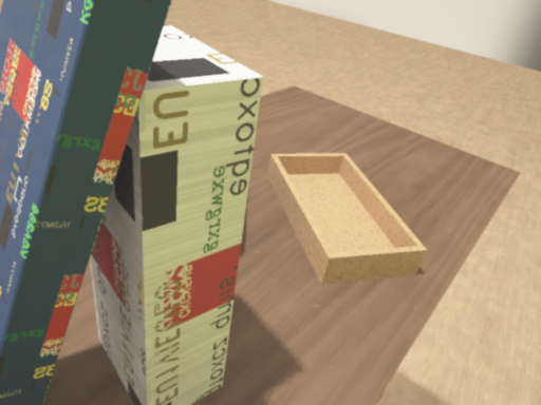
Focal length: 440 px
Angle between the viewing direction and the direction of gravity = 57 deg
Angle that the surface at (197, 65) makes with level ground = 0 deg
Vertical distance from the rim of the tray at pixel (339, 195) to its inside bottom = 1.8 centimetres
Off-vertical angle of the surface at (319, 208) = 90 deg
